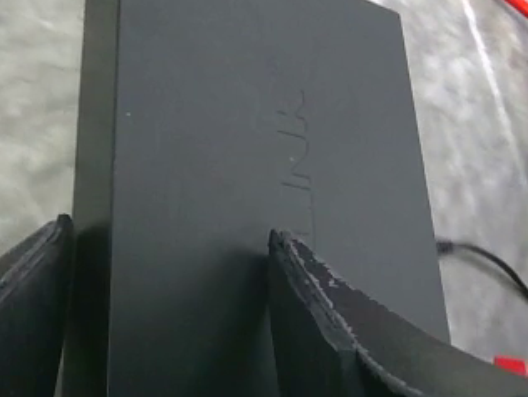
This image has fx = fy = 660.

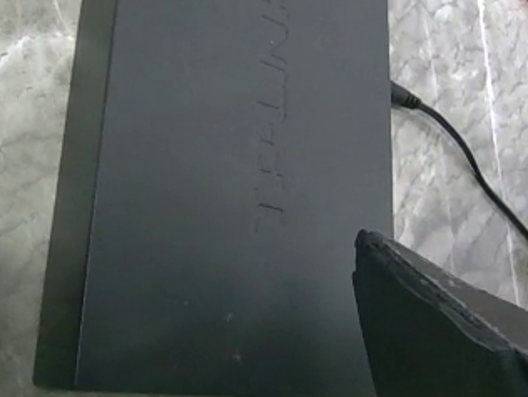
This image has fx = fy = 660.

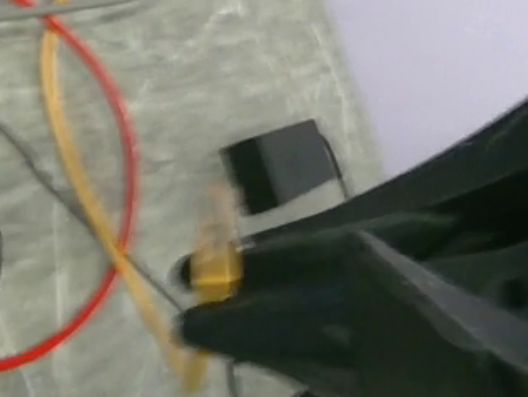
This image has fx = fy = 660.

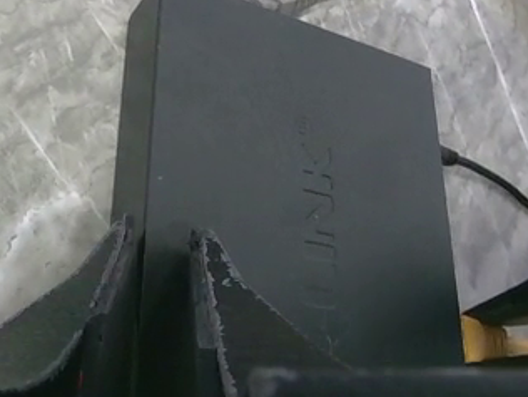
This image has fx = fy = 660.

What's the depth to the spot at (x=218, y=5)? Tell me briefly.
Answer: Approximately 7.0 inches.
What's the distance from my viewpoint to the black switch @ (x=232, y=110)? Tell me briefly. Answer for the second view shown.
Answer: 6.7 inches or so.
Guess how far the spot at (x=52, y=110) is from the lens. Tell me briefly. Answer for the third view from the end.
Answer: Approximately 6.5 inches.
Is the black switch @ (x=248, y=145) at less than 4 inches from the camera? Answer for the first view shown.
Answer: no
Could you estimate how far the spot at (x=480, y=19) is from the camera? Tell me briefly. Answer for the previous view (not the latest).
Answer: Close to 27.5 inches.
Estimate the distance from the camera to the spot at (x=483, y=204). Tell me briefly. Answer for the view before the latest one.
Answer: Depth: 6.7 inches.
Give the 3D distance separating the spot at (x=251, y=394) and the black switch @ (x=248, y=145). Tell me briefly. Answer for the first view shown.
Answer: ~2.3 inches
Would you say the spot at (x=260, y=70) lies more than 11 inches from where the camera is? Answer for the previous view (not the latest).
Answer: yes
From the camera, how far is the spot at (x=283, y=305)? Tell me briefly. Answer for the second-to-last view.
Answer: 6.4 inches, roughly.
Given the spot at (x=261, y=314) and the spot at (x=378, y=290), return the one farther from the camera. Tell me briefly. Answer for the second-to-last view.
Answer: The more distant is the spot at (x=261, y=314).
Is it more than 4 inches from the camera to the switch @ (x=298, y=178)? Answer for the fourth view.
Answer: yes
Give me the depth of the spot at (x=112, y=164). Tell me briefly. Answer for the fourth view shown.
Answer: Somewhere near 6.9 inches.
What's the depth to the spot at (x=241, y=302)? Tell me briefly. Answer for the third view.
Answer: I'd say 6.4 inches.
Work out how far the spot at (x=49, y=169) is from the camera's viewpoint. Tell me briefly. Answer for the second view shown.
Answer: About 6.4 inches from the camera.
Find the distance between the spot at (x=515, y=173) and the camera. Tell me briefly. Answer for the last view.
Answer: It's roughly 10.8 inches from the lens.
